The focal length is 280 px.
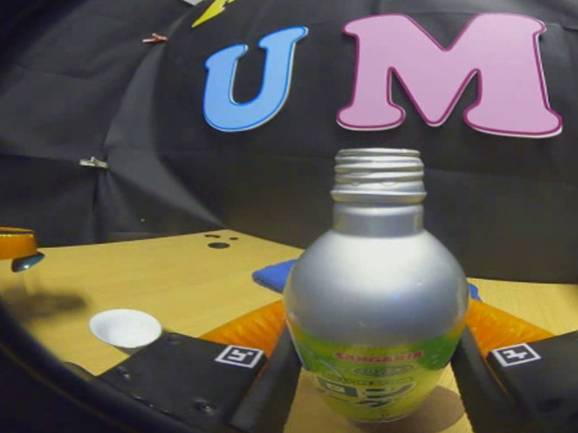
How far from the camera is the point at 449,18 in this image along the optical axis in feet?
0.956

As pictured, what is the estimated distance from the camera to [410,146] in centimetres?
39.8

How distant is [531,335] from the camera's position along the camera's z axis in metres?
0.064

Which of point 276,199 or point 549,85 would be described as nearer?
point 549,85

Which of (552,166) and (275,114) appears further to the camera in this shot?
(275,114)

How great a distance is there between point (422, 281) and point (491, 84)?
16.51 inches

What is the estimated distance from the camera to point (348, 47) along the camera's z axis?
41.7cm

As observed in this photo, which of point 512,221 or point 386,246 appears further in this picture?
point 512,221

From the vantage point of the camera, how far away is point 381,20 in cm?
36.4

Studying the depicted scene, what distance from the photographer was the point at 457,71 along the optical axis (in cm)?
31.2

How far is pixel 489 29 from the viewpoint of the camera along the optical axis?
252mm

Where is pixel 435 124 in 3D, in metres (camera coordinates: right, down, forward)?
(0.223, -0.166, 0.359)

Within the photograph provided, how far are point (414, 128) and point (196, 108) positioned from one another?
0.565m

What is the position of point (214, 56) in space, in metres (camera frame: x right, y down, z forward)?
(-0.237, -0.459, 0.591)

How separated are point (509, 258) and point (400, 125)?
33.0 cm

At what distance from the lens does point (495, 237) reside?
0.355 metres

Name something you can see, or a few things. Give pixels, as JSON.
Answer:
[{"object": "teacup", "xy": [125, 329]}]

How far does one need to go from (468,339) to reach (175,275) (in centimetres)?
48.8
